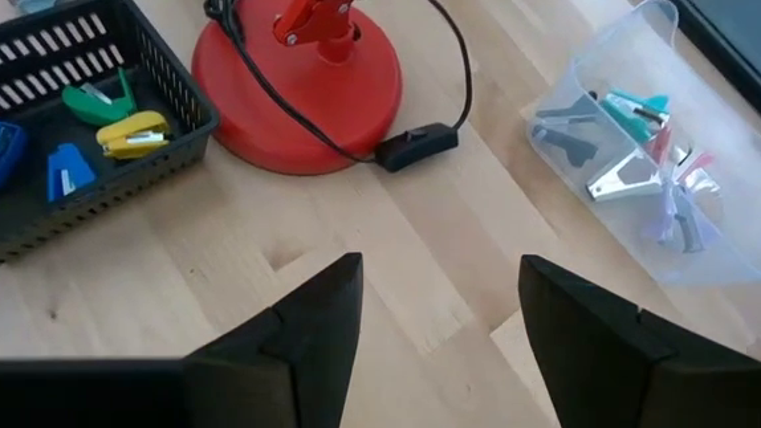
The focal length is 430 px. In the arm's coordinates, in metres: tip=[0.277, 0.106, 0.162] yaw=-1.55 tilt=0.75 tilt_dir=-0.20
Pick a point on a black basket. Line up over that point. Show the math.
Black basket: at (60, 48)
Spot straight below the gripper: (364, 329)
Offset right in the picture ~ -0.196 m
Offset up in the picture ~ 0.156 m
Picture right, in the arm's axes = (cos(yaw), sin(yaw)) = (cos(-1.55), sin(-1.55)) = (0.021, -1.000)
Picture up, in the arm's axes = (-sin(yaw), cos(yaw)) = (1.000, 0.021)
Move = offset right * picture right + offset up * picture up = -0.196 * (0.021, -1.000) + 0.156 * (1.000, 0.021) = (0.152, 0.199) m
New position = tip + move = (0.277, 0.106) + (0.152, 0.199) = (0.429, 0.305) m
Distance to move = sqrt(0.152**2 + 0.199**2) = 0.250 m
Lined up before moving (within 0.02 m)? 0.250 >= 0.02, so no
